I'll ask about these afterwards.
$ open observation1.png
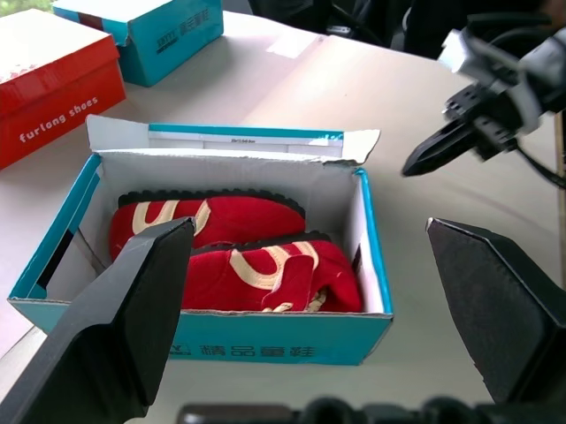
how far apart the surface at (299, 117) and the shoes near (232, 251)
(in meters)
0.29

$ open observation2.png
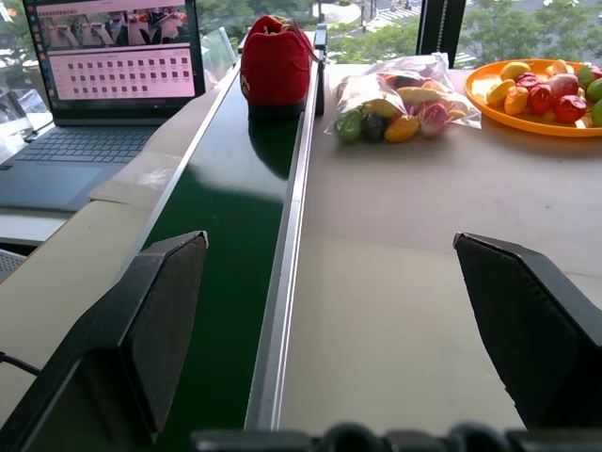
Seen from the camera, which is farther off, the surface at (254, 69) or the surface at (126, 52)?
surface at (126, 52)

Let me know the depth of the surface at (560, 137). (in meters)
0.41

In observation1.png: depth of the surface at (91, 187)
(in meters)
0.27

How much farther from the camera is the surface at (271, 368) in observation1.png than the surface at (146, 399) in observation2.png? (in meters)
0.20

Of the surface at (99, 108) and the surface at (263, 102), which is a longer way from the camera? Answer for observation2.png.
surface at (99, 108)

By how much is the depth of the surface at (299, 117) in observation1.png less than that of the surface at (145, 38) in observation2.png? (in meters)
0.15

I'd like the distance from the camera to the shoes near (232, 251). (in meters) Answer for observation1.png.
0.25

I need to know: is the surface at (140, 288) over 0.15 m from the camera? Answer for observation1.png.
Nope

